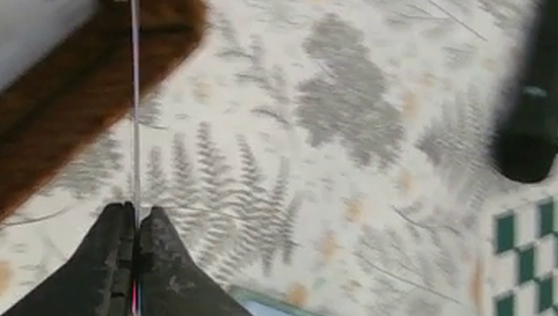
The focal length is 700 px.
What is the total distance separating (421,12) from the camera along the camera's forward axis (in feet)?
1.82

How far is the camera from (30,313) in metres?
0.08

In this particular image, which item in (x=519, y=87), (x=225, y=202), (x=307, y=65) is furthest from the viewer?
(x=519, y=87)

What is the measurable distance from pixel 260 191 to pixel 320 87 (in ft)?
0.28

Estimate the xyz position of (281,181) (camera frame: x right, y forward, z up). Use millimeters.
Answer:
(-1, 464, -15)

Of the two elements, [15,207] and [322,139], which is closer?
[15,207]

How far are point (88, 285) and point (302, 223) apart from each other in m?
0.39

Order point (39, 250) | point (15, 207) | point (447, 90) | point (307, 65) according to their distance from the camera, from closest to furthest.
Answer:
1. point (15, 207)
2. point (39, 250)
3. point (307, 65)
4. point (447, 90)

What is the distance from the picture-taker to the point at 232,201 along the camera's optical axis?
434 mm

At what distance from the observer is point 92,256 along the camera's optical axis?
10.5 cm

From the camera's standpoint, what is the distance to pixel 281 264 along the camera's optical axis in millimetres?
471

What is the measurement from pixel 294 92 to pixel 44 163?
0.22 meters

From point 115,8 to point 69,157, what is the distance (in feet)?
0.36

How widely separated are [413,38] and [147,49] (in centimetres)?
28.0

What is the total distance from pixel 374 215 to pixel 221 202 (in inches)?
5.89

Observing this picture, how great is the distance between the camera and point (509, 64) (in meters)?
0.65

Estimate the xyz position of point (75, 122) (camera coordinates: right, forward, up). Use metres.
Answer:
(-0.089, 0.296, 0.015)

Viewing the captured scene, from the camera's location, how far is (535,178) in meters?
0.64

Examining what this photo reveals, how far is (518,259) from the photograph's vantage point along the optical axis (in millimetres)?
690

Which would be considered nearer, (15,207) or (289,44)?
(15,207)

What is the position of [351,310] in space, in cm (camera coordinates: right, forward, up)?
(4.9, 52.8, -10.9)

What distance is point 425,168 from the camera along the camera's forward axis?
57.5cm

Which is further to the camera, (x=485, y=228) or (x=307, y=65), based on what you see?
(x=485, y=228)
